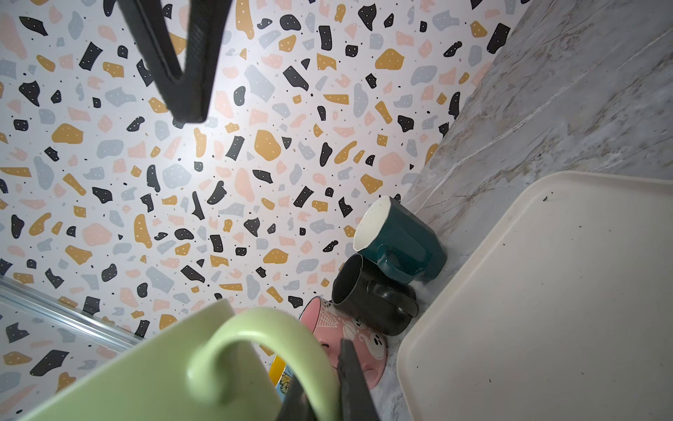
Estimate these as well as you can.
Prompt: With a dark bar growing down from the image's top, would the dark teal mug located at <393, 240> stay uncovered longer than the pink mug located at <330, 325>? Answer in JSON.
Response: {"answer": "no"}

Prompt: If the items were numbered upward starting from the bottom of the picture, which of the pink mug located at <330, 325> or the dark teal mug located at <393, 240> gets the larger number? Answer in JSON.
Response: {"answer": "the dark teal mug"}

